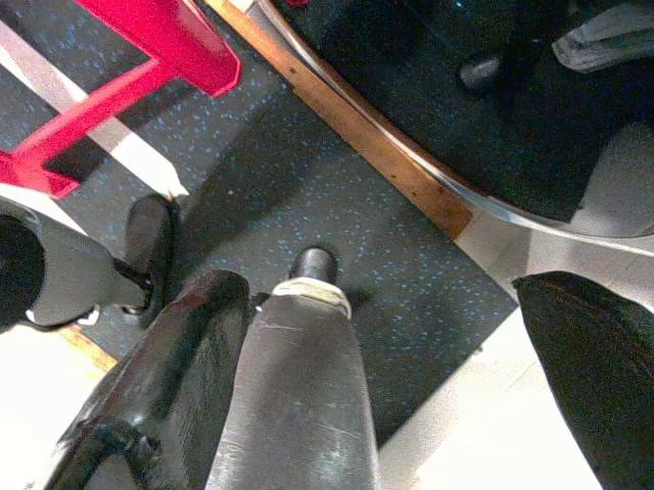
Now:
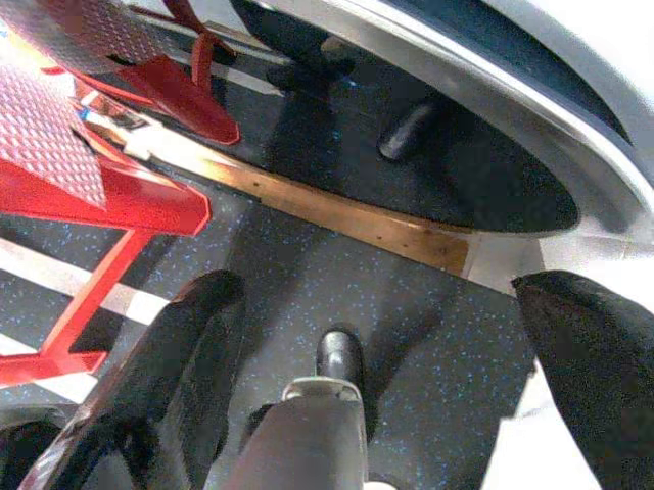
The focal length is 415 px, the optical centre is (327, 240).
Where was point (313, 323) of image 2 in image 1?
[301, 233]
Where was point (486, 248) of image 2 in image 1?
[483, 225]
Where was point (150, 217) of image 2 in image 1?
[178, 54]
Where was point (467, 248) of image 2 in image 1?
[469, 219]
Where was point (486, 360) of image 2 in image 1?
[445, 326]
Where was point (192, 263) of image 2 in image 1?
[200, 126]
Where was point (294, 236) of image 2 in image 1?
[315, 140]
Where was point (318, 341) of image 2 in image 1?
[299, 252]
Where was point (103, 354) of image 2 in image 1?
[74, 184]
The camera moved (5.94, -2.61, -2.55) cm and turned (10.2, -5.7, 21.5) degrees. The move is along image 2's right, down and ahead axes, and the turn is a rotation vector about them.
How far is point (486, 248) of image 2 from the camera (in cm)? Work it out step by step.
Same point in image 1: (483, 225)
Lens distortion: small
Without the rotation = (483, 225) rotated by (-10.2, 5.7, -21.5) degrees = (527, 232)
Disparity in x = 527 - 486 = 41 px
Pixels from centre = 527 - 327 = 200 px
Depth = (focal length × move right - pixels from centre × move ahead) / disparity = (415 × 5.94 - 200 × (-2.55)) / 41 = (2465.1 - (-510)) / 41 = 2975.1 / 41 = 72.6 cm
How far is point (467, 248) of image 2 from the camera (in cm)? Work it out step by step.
Same point in image 1: (469, 219)
Lens distortion: small
Without the rotation = (469, 219) rotated by (-10.2, 5.7, -21.5) degrees = (511, 232)
Disparity in x = 511 - 467 = 44 px
Pixels from centre = 511 - 327 = 184 px
Depth = (focal length × move right - pixels from centre × move ahead) / disparity = (415 × 5.94 - 184 × (-2.55)) / 44 = (2465.1 - (-469.2)) / 44 = 2934.3 / 44 = 66.7 cm
